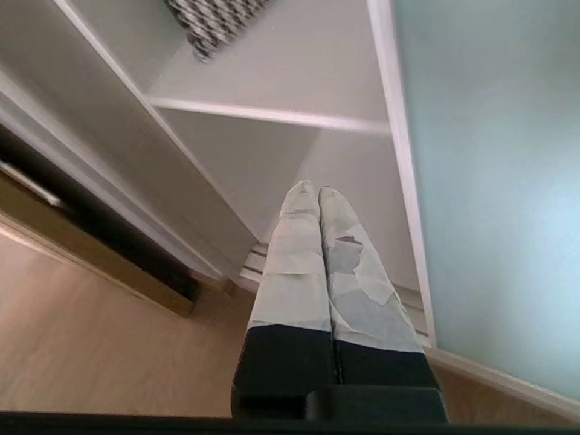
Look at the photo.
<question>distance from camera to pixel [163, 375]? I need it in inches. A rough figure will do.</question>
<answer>36 in</answer>
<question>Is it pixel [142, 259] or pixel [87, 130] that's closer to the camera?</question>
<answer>pixel [87, 130]</answer>
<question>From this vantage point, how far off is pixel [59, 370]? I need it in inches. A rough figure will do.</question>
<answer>40 in</answer>
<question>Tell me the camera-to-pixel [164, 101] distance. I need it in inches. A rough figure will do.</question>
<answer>22 in</answer>
